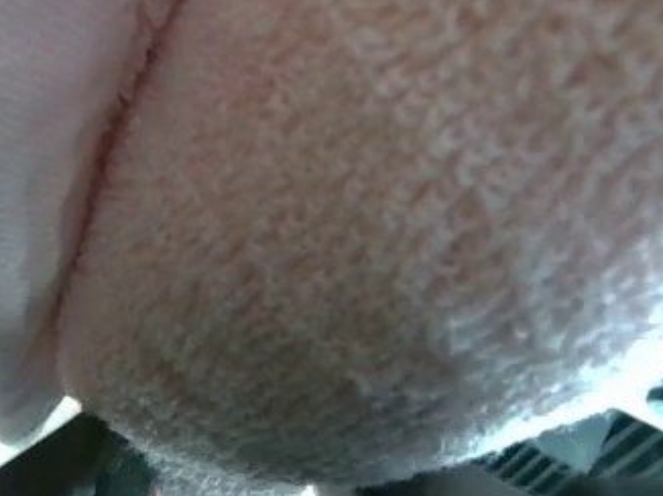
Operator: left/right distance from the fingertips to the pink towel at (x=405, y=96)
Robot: 1.4 centimeters right
